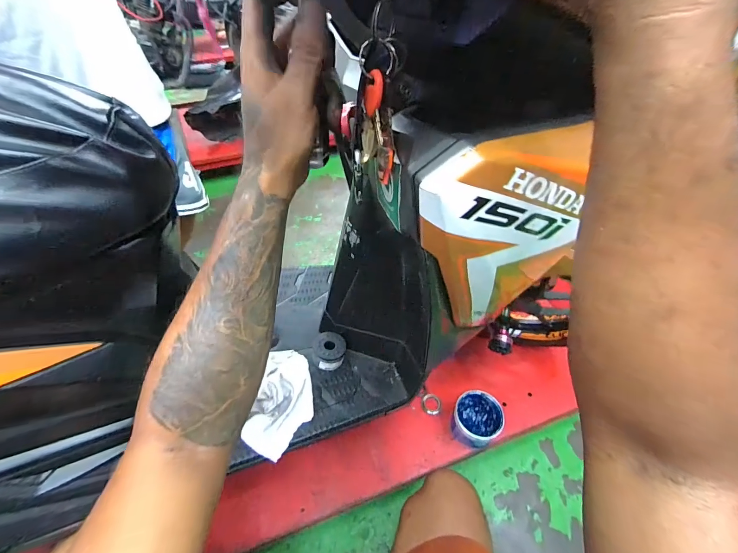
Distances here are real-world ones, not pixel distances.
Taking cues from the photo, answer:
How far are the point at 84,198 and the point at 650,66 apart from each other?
37.6 centimetres

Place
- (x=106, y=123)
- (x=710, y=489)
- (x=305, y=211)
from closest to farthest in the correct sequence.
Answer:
1. (x=710, y=489)
2. (x=106, y=123)
3. (x=305, y=211)

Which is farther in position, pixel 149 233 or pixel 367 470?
pixel 367 470

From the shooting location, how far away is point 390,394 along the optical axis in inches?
22.98

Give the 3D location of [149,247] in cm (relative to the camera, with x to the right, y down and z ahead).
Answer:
(-23.6, -3.2, 35.5)

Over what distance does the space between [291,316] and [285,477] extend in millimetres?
397

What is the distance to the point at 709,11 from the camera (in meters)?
0.122

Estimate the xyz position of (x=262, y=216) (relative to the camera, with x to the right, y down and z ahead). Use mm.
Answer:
(-87, -49, 268)

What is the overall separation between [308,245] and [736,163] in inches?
52.77

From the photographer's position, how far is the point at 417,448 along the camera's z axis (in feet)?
2.499

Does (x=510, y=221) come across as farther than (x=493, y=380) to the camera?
No

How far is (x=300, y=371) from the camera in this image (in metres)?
0.581

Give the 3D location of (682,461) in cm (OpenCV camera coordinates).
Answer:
(16.2, 9.6, 17.1)

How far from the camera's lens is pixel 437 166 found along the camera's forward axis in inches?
8.22

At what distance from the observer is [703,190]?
14.1cm

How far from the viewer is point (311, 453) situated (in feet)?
2.540

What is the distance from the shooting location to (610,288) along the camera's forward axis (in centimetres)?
17.1

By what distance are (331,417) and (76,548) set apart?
362 mm

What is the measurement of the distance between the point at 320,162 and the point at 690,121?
0.856 feet

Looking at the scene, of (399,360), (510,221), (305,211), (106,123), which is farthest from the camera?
(305,211)

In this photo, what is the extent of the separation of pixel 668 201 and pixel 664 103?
1.61 inches

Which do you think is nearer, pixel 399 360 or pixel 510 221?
pixel 510 221

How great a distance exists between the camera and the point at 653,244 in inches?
6.01
